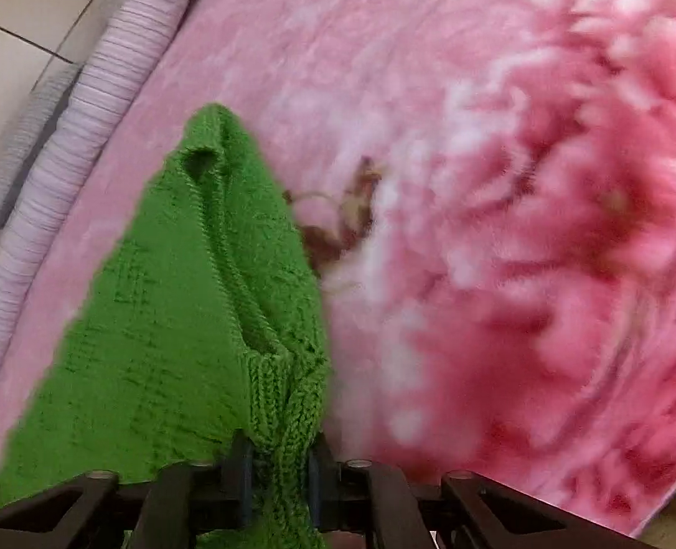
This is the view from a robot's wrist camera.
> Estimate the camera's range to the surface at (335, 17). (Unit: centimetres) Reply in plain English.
Measured from the camera, the surface at (335, 17) is 36.7 centimeters away.
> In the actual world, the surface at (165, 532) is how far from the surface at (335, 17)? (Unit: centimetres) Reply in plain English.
The surface at (335, 17) lies at a distance from the surface at (165, 532) of about 40.8 centimeters.
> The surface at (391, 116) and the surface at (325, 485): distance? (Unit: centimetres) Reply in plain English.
The distance from the surface at (391, 116) to the surface at (325, 485) is 21.7 centimeters.
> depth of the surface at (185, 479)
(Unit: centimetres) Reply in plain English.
The range from the camera to the surface at (185, 479) is 8.2 centimeters.
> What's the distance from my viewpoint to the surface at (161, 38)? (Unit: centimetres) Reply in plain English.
The distance between the lens and the surface at (161, 38) is 73.0 centimeters.
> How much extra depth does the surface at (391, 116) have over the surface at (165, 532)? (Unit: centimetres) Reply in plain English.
The surface at (391, 116) sits deeper in the scene than the surface at (165, 532), by 19.7 centimeters.
